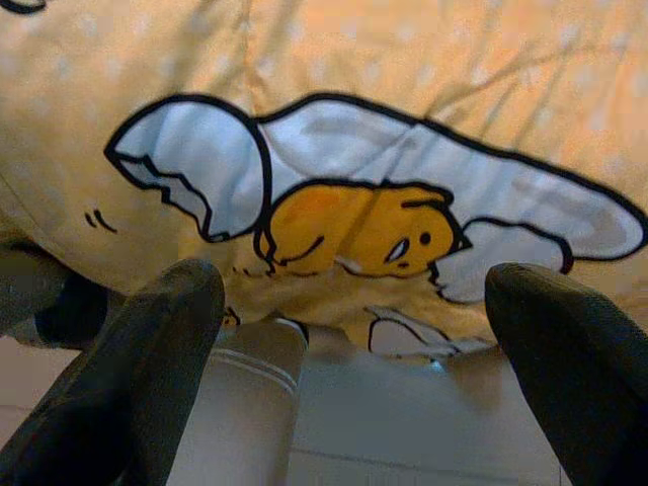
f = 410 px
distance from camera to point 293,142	22.6 cm
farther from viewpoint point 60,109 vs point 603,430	point 60,109
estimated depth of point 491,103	21.1 cm
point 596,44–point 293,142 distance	16.5 cm
